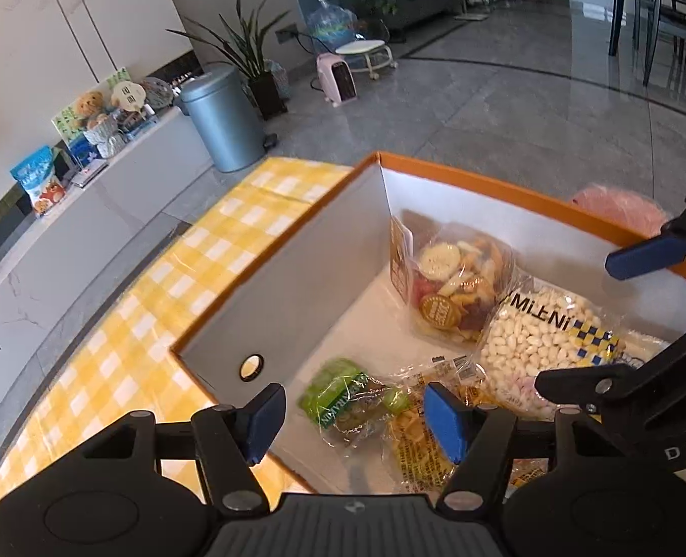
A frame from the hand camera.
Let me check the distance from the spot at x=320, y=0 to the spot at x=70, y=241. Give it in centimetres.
Looks like 174.9 cm.
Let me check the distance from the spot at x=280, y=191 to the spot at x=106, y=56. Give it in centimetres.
Looks like 139.0 cm.
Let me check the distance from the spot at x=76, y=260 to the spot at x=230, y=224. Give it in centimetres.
Looks like 108.7 cm.
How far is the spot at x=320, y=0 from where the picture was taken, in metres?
I'd estimate 1.688 m.
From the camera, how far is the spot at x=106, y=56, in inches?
44.2 in or so.
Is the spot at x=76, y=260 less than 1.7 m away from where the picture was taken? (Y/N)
Y
